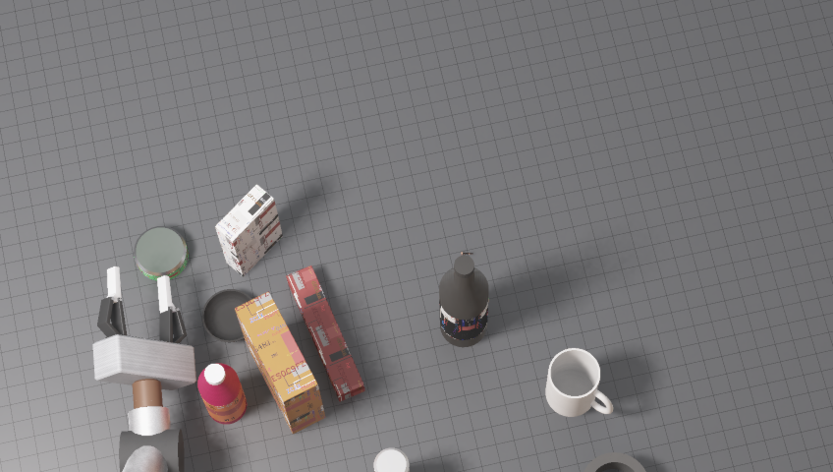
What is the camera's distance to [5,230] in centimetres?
350.8

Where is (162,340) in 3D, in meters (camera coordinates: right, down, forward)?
(-0.393, 0.162, 3.329)

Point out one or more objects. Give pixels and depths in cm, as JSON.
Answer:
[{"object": "bowl", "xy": [224, 315], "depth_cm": 344.9}]

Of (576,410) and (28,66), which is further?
(28,66)

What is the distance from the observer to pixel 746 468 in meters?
3.356

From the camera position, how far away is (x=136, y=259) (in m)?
3.453

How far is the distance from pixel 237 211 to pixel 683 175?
0.743 m

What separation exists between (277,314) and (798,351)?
837mm

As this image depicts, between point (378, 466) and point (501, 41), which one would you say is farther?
point (501, 41)

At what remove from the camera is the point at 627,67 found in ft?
11.758

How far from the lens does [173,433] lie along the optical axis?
322.2 centimetres

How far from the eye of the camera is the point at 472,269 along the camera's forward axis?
3154 millimetres

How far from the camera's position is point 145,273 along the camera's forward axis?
3456 mm

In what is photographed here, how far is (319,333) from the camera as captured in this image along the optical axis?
11.162 ft

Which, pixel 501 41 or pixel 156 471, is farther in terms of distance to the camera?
pixel 501 41

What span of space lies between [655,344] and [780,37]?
0.579 m

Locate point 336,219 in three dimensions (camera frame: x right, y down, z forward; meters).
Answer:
(-0.131, -0.026, 3.504)

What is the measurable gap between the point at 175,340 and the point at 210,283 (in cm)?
16.8
